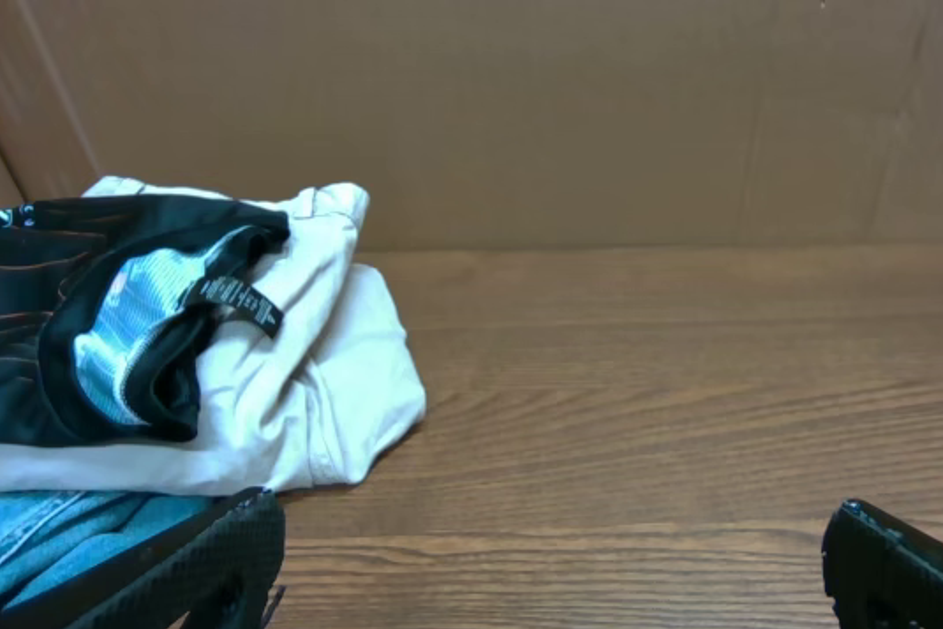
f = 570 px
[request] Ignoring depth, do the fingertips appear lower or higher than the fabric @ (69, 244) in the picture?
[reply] lower
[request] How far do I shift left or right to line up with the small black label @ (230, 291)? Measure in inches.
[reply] 7.2 in to the left
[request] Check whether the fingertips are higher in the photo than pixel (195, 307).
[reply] no
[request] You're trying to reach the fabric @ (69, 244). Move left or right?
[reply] left
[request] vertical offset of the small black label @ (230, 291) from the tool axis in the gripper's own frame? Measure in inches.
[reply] 2.1 in down
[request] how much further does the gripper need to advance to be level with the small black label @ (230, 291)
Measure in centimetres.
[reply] 21.8 cm
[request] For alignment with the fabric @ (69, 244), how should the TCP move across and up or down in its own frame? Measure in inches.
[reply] 11.2 in to the left, 1.3 in down
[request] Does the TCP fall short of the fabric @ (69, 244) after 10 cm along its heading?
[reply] yes
